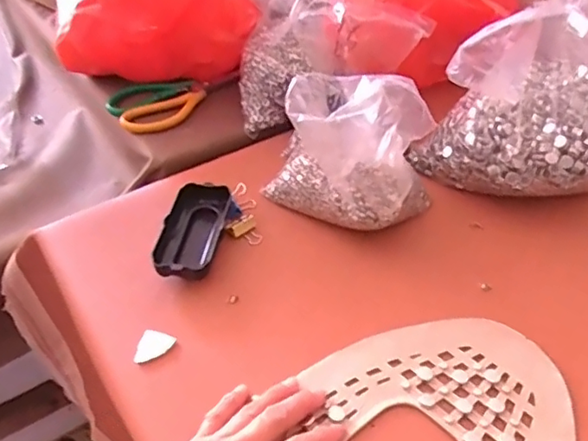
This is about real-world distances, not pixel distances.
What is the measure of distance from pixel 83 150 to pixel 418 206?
463 millimetres

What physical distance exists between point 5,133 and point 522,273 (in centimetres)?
66.6

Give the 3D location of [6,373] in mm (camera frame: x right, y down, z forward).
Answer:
(-658, 349, 1306)

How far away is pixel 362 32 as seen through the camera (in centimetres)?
59.1

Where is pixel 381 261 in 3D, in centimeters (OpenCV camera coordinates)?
(8.0, 3.8, 52.2)

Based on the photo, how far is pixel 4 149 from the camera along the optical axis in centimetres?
76.8

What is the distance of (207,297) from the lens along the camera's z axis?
49.1 cm

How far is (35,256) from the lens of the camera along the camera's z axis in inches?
23.02

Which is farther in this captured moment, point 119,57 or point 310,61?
point 119,57

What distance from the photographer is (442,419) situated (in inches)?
15.62

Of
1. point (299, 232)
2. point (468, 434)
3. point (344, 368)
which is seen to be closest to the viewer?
point (468, 434)

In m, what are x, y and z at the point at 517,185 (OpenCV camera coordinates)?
(0.205, -0.032, 0.525)

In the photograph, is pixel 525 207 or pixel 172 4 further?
pixel 172 4

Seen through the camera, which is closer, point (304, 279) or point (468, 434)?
point (468, 434)

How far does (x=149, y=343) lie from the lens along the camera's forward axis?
0.443m

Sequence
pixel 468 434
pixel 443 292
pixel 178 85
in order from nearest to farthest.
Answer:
pixel 468 434
pixel 443 292
pixel 178 85

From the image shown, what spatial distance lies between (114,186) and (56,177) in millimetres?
87

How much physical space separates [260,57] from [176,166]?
0.515 ft

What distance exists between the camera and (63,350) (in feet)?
2.394

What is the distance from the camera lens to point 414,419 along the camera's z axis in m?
0.397

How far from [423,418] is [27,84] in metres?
0.856

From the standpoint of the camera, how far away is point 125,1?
0.651 metres

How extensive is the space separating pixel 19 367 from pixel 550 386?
48.87 inches
